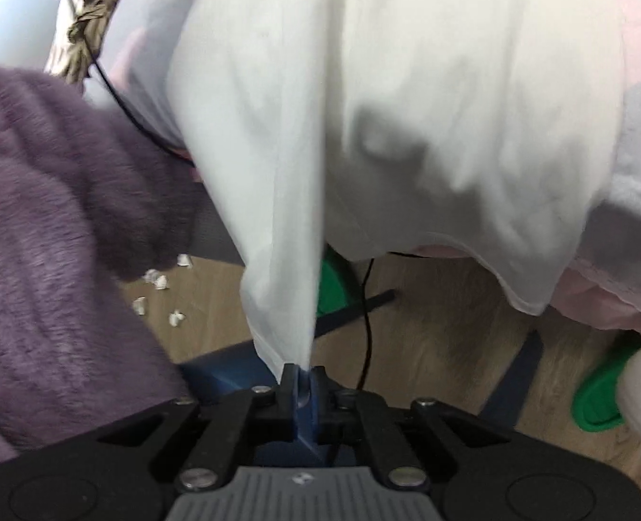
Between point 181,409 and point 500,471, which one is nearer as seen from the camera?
point 500,471

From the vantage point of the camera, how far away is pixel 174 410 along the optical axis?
0.077 m

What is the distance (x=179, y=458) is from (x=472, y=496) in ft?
0.201

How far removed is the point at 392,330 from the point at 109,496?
78.6 centimetres

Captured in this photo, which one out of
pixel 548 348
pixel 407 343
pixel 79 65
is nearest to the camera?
pixel 79 65

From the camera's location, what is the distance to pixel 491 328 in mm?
662

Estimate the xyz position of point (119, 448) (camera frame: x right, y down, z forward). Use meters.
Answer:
(-0.040, 0.037, 0.056)

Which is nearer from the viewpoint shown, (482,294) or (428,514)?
(428,514)

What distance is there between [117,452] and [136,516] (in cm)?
1.9

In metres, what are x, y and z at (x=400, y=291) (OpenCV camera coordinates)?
(0.178, 0.068, 0.781)

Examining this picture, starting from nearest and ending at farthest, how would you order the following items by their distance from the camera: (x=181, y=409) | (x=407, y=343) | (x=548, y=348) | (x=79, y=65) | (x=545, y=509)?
1. (x=545, y=509)
2. (x=181, y=409)
3. (x=79, y=65)
4. (x=548, y=348)
5. (x=407, y=343)

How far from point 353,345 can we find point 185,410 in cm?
80.8

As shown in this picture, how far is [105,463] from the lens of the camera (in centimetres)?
5.0

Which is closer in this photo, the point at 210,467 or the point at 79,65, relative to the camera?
the point at 210,467

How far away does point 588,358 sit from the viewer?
1.739 ft

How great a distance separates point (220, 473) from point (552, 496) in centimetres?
6.0

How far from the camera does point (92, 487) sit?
4.3 centimetres

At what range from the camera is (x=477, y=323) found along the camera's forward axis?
679 millimetres

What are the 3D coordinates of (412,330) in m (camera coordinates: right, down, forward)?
(0.206, 0.152, 0.765)

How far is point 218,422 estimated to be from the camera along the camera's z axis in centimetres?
7.5

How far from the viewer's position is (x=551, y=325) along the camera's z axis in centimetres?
58.3

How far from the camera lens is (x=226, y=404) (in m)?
0.085

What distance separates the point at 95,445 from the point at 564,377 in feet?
2.486
